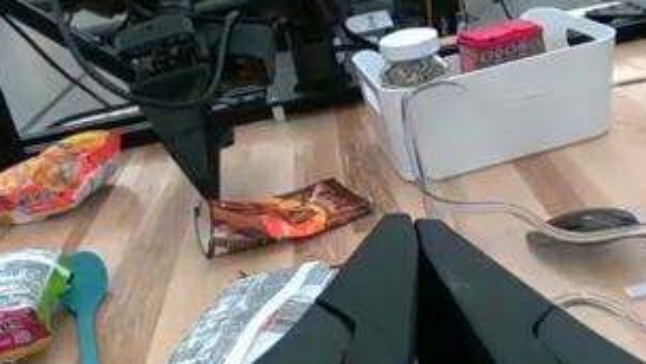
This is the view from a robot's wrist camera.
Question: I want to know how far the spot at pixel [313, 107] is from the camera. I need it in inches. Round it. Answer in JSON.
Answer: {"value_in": 30}

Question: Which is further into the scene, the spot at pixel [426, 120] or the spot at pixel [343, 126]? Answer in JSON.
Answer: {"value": "spot at pixel [343, 126]"}

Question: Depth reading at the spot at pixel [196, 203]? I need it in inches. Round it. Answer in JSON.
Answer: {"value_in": 24}

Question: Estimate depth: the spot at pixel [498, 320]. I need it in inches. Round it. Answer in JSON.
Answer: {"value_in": 3}

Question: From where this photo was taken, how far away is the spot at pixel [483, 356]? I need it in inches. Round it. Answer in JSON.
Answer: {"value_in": 3}

